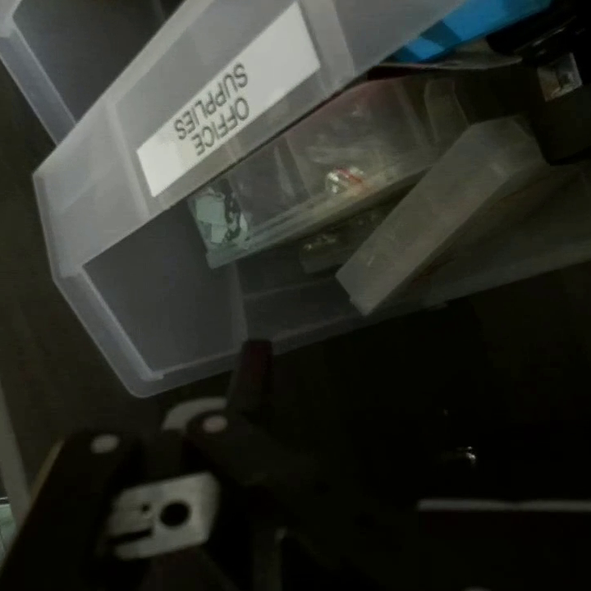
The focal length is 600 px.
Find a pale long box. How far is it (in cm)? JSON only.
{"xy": [441, 217], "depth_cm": 23.0}
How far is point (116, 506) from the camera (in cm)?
9.3
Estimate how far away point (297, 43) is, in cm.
15.4
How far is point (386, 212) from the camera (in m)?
0.267
